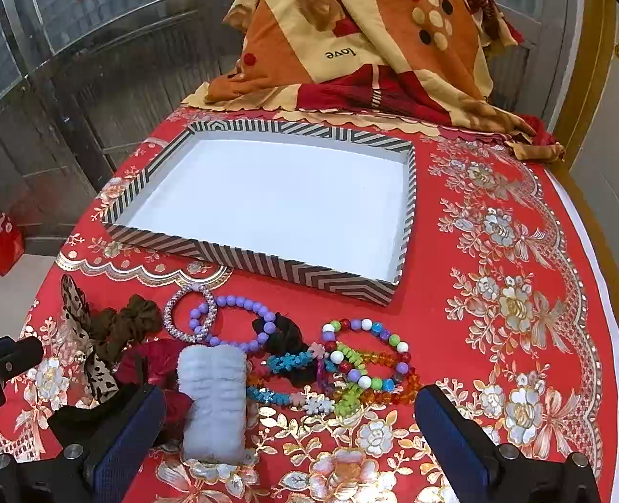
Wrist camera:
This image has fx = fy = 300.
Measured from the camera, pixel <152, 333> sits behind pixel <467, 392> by 37 mm.
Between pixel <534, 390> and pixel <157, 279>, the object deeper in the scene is pixel <157, 279>.
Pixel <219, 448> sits 154 mm from the camera.
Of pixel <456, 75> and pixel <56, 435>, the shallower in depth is pixel <56, 435>.
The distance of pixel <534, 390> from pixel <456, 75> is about 555 mm.
